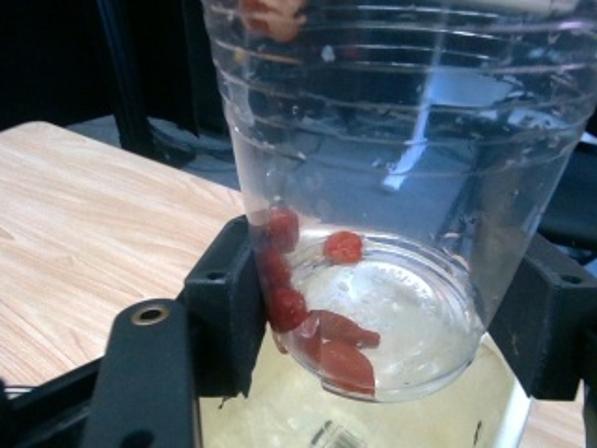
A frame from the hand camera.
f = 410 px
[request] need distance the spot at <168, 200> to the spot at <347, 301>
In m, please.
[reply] 0.478 m.
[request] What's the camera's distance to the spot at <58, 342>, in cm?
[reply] 35.8 cm.
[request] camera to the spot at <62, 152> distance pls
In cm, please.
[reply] 60.5 cm.
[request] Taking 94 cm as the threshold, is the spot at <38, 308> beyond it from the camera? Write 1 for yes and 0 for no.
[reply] 0
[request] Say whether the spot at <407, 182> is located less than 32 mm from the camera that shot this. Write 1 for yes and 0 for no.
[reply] 0
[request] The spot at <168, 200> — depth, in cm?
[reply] 51.8 cm.
